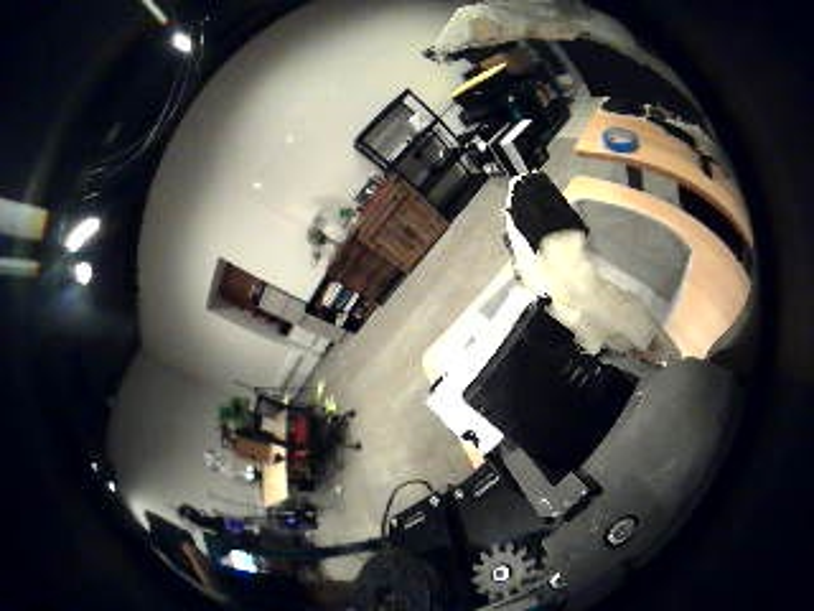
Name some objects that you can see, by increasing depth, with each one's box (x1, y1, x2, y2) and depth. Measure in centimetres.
- black office chair: [310, 412, 361, 481], 188.5 cm
- black metal shelf: [354, 89, 476, 211], 196.5 cm
- wooden cabinet: [308, 178, 448, 331], 206.8 cm

